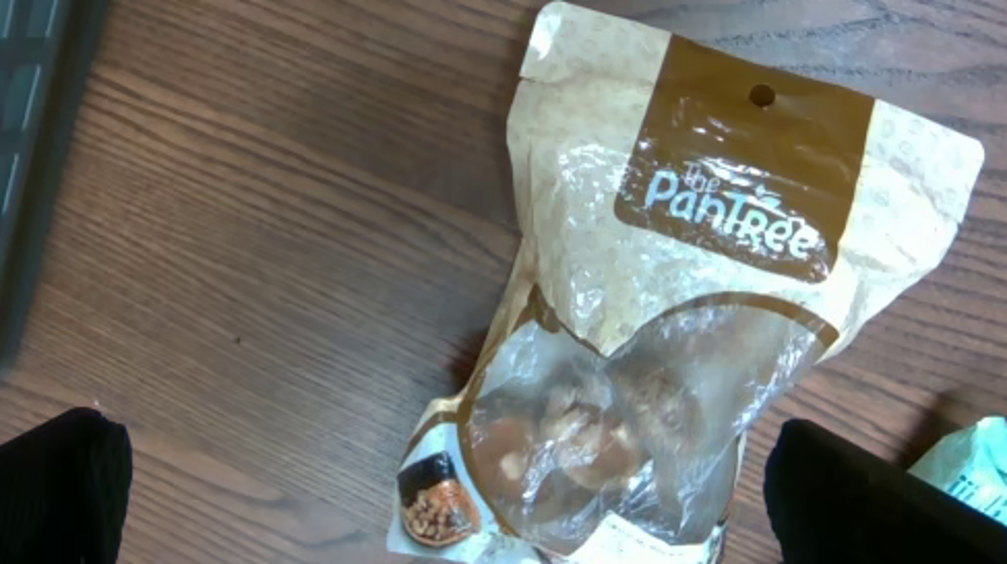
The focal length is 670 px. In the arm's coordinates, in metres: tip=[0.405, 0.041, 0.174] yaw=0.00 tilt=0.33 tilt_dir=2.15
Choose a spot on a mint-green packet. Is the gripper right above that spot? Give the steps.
Mint-green packet: at (972, 467)
Spot straight below the gripper: (519, 231)
Gap right in the picture ≈ 0.156 m
Gap up in the picture ≈ -0.073 m
Picture right, in the arm's axes = (cos(yaw), sin(yaw)) = (cos(0.00), sin(0.00)) = (1.000, 0.000)
Picture up, in the arm's axes = (-sin(yaw), cos(yaw)) = (0.000, 1.000)
Move = gap right × picture right + gap up × picture up = 0.156 × (1.000, 0.000) + (-0.073) × (0.000, 1.000) = (0.156, -0.073) m
New position = tip + move = (0.405, 0.041) + (0.156, -0.073) = (0.561, -0.032) m
Length of the move = √(0.156² + (-0.073)²) = 0.172 m
Lined up (within 0.02 m)? 0.172 ≥ 0.02, so no
